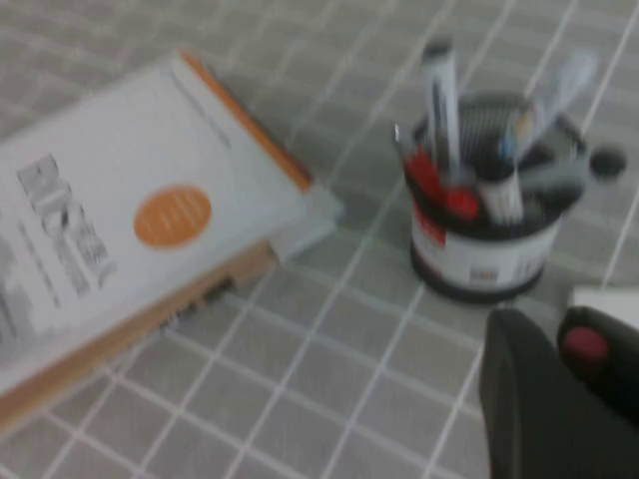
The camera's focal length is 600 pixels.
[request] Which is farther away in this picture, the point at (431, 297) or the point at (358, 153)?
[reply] The point at (358, 153).
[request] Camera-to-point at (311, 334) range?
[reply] Approximately 15.1 inches.
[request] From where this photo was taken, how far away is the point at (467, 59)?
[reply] Approximately 19.7 inches.
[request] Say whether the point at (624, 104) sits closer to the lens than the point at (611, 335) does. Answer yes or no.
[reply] No.
